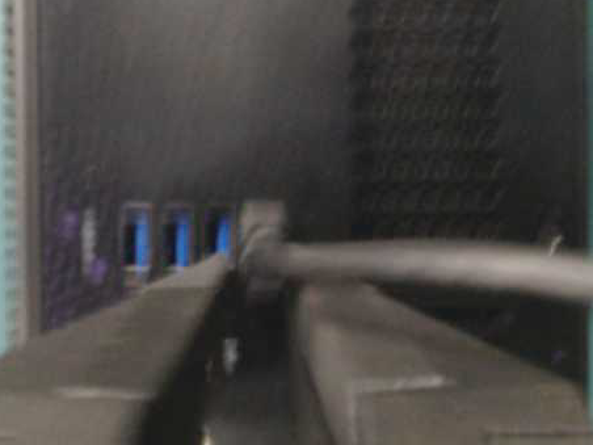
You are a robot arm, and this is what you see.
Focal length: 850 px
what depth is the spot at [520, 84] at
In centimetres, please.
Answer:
17.6 cm
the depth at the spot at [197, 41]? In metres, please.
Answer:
0.172 m
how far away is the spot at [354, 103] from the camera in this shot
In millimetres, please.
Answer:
176 mm
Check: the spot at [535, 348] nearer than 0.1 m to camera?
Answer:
nope
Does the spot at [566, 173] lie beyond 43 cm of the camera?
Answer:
nope
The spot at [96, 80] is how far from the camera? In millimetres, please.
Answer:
171 mm
